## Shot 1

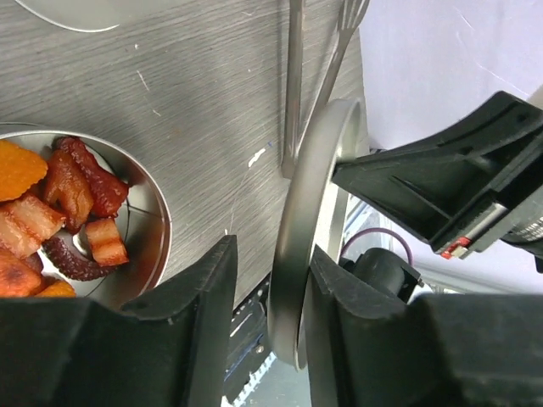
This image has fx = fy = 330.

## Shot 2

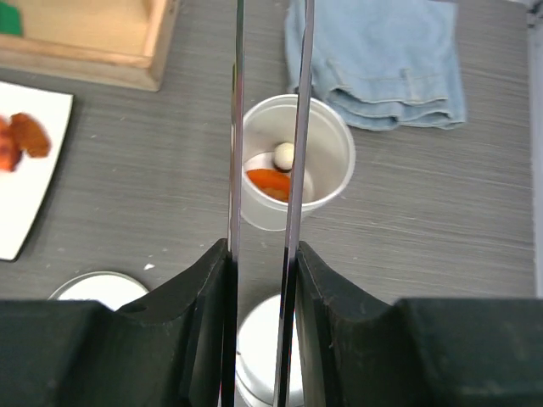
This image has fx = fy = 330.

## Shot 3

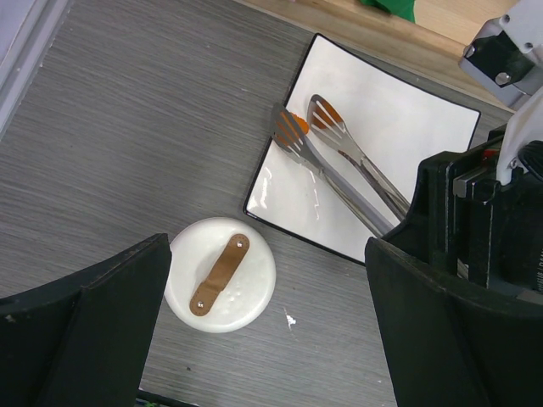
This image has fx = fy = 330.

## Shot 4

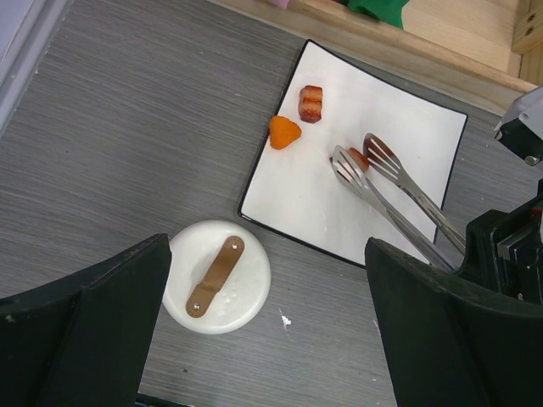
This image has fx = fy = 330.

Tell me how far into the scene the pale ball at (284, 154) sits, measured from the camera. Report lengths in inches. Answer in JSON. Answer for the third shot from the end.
{"result_in": 15.7}
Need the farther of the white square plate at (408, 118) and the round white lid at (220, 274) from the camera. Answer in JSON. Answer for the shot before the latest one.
{"result": "white square plate"}
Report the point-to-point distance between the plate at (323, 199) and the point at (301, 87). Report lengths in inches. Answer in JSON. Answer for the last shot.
{"result_in": 5.0}
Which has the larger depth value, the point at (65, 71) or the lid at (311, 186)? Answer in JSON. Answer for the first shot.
{"result": "point at (65, 71)"}
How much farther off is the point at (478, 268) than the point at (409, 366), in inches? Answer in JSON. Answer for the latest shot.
{"result_in": 3.8}
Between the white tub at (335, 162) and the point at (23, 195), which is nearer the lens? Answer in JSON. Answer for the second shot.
{"result": "white tub at (335, 162)"}
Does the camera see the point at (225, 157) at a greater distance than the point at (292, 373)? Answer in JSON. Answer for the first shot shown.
{"result": false}
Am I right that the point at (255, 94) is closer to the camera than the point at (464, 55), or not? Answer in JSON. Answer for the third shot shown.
{"result": false}
